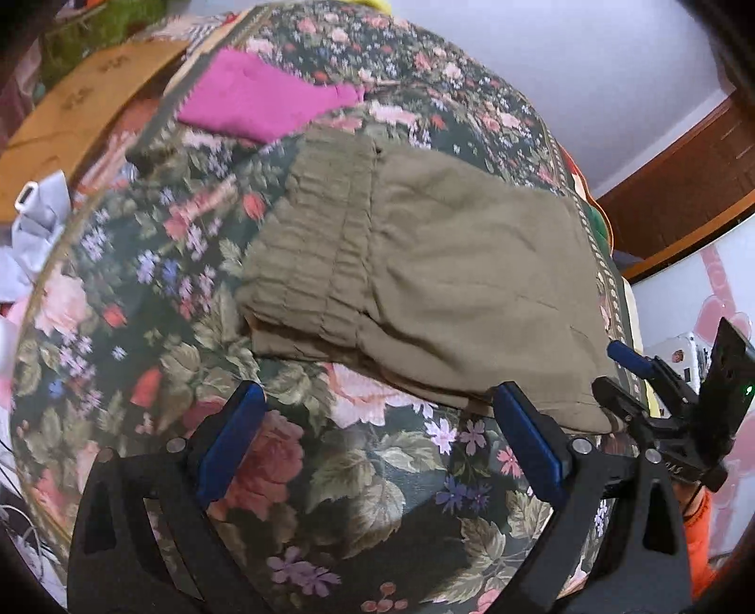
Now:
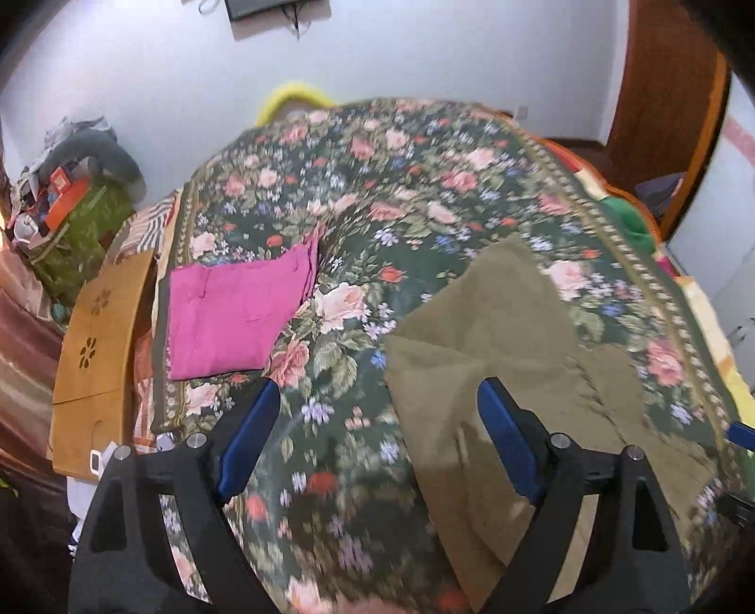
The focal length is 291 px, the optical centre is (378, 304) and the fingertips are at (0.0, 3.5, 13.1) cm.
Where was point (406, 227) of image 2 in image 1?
[452, 109]
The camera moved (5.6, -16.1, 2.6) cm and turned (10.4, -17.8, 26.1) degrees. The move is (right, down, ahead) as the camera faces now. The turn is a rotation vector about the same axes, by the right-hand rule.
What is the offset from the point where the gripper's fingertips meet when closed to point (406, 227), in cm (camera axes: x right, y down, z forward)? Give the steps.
In image 1: (452, 109)
Lens distortion: too large to triangulate
Estimated depth ≈ 30.6 cm
Right of the camera ≈ 2.9 cm
Down from the camera ≈ -8.3 cm
Offset = (right, down, depth) - fingertips = (2.9, -8.3, 30.6) - (0.0, 3.5, 13.1) = (2.9, -11.8, 17.5) cm
Between the fingers? no
